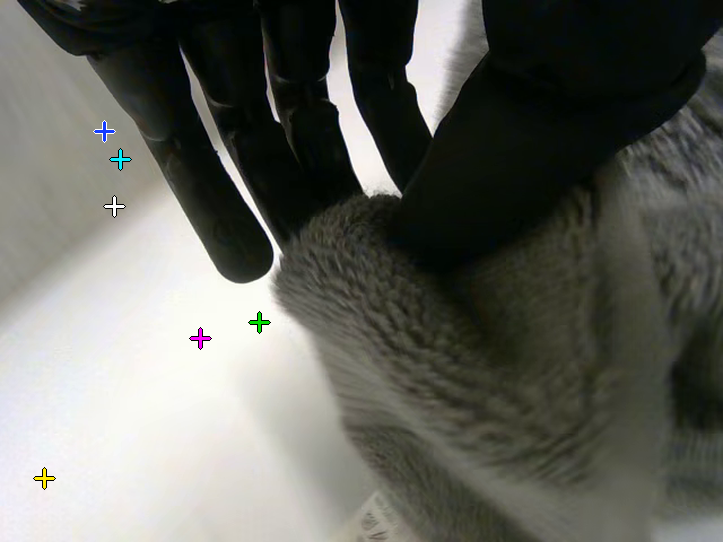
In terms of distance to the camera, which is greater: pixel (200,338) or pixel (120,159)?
Pixel (120,159)

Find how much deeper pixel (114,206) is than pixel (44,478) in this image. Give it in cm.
About 34.9 cm

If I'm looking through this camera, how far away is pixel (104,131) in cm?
About 64.0 cm

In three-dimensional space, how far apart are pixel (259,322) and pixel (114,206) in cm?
About 45.8 cm

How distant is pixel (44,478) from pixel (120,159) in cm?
About 48.5 cm

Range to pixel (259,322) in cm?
About 35.9 cm

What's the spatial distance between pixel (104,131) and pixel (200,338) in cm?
About 44.6 cm

